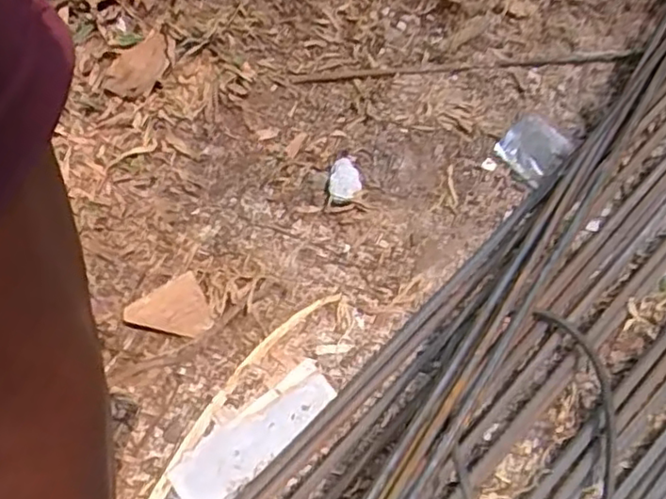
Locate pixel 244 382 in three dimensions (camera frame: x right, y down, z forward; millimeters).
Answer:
(-77, 115, 564)

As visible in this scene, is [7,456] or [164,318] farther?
[164,318]

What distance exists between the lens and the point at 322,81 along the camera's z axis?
0.706 m

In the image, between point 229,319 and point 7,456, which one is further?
point 229,319

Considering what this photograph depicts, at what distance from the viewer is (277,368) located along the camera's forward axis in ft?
1.860

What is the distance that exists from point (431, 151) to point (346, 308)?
19.5 centimetres

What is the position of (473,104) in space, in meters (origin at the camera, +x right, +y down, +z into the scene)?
(0.149, -0.154, 0.711)

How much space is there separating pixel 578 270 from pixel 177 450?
1.292ft

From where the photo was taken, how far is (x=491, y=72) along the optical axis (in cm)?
74.4

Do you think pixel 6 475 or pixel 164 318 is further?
pixel 164 318

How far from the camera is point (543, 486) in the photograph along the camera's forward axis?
52.3cm

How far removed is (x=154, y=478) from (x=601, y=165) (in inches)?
19.67

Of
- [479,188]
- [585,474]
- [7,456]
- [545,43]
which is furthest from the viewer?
[545,43]

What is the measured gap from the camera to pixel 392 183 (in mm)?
652

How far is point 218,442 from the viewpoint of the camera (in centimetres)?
53.7

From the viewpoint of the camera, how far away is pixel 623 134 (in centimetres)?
67.8

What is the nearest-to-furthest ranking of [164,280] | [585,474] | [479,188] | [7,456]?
1. [7,456]
2. [585,474]
3. [164,280]
4. [479,188]

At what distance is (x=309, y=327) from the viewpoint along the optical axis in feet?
1.915

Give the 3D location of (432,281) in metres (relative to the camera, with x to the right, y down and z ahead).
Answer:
(0.090, 0.030, 0.603)

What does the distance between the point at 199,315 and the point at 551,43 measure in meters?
0.527

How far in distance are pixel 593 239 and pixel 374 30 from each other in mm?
335

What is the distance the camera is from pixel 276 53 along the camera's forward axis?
2.316 feet

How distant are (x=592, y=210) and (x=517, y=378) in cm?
18.6
